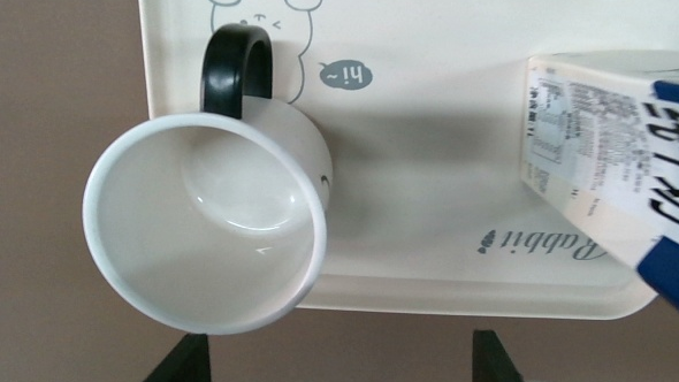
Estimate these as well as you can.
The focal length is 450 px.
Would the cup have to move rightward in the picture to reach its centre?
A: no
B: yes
B
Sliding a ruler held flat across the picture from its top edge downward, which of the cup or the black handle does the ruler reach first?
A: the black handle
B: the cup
A
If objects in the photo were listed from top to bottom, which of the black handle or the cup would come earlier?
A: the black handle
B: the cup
A
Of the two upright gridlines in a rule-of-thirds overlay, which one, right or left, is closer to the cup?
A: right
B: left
B
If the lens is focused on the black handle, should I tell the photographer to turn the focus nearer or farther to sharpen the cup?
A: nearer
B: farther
B
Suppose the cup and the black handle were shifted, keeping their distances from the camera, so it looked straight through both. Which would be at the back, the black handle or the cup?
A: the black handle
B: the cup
B
